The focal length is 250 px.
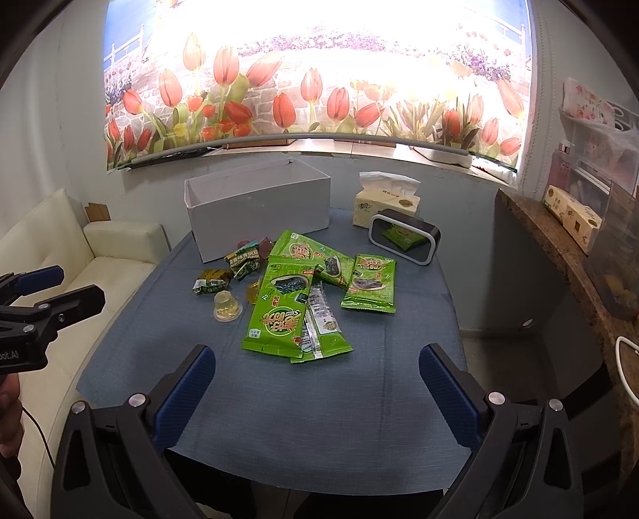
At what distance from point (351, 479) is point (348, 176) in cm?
67.9

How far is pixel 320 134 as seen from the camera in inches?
22.93

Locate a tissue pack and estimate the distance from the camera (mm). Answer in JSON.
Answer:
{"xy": [385, 201], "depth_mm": 483}

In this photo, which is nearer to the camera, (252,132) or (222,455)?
(222,455)

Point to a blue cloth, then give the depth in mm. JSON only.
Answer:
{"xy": [319, 399], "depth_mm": 258}

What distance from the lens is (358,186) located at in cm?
66.5

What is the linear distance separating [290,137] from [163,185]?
537 mm

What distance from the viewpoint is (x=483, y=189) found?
57.8 centimetres

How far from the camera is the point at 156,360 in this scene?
11.10 inches

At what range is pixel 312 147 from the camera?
66.4 centimetres

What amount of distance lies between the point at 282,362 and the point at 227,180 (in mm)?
469

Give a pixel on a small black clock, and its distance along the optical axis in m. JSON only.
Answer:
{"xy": [403, 236], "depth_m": 0.434}

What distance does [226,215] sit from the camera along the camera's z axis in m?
0.412

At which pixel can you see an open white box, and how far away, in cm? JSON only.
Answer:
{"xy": [255, 208], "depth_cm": 43.3}

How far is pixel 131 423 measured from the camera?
4.9 cm

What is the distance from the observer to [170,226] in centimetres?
87.9

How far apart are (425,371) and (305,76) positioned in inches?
26.35

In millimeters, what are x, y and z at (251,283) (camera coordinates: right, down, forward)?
(-108, 13, 407)

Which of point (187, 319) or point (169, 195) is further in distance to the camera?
point (169, 195)

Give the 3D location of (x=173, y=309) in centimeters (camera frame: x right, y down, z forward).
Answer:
(-23.3, 5.5, 35.7)

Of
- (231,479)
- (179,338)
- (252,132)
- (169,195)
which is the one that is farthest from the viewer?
(169,195)
